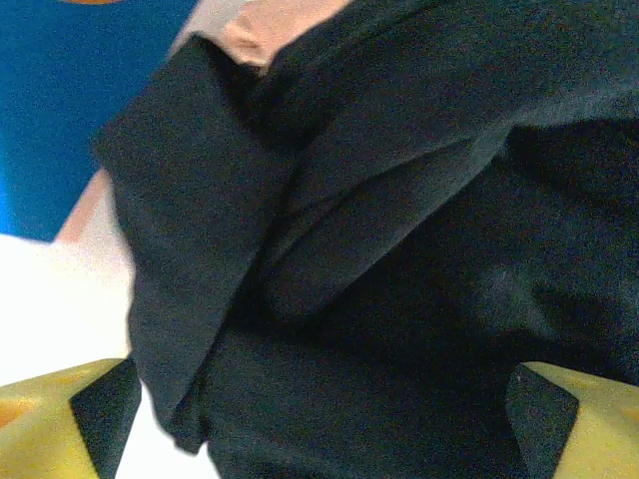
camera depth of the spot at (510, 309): 5.1 in
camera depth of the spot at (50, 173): 10.3 in
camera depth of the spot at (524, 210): 5.1 in
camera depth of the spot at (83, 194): 11.3 in
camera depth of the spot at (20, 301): 11.9 in
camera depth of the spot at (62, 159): 10.3 in
